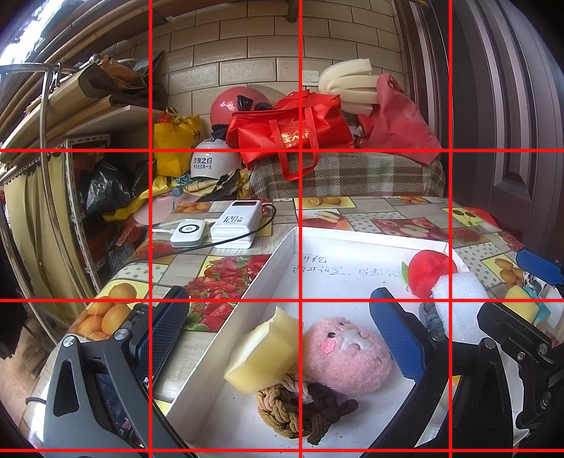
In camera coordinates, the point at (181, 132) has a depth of 27.6 inches.
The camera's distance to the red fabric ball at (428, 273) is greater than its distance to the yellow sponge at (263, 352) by 3.2 inches.
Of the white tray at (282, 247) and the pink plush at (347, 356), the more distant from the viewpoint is the white tray.
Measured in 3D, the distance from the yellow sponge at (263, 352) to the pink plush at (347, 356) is 2.1 inches.
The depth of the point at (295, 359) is 4.8 inches.
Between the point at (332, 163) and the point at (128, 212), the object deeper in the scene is the point at (128, 212).
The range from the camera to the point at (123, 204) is 27.4 inches.
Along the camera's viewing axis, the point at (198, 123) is 32.0 inches out.
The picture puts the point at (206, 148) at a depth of 29.3 inches.
